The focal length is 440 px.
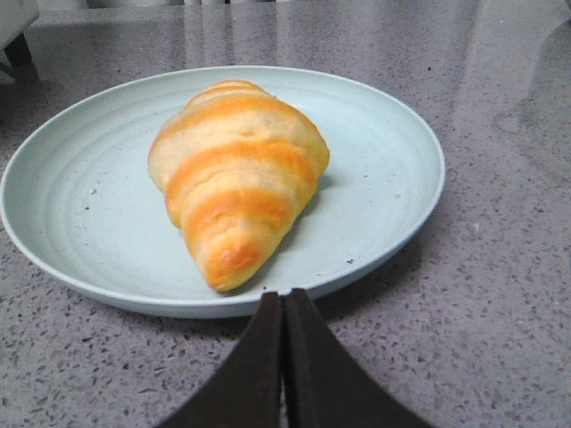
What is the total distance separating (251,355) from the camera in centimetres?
8.2

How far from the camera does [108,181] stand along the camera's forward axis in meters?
0.234

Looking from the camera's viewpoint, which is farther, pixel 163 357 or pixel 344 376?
pixel 163 357

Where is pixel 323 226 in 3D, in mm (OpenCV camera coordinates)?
(16, 10, 205)

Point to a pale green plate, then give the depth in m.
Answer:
[393, 178], 0.228 m

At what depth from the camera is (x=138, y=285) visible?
6.99 inches

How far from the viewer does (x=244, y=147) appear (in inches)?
7.24

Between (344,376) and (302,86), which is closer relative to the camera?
(344,376)

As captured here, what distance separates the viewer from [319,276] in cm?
18.1

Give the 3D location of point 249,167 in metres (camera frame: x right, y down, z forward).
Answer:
(-0.016, -0.016, 0.180)

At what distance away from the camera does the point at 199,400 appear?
6.8cm

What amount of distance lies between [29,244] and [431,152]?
0.589 feet

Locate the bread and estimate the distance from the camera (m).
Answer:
(236,178), 0.176 m

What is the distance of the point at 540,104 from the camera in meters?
0.306

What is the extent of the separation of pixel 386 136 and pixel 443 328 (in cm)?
12.1

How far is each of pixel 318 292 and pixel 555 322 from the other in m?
0.092

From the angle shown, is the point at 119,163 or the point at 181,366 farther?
the point at 119,163

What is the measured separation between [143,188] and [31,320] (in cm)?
8.4

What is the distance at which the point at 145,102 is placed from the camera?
277 millimetres
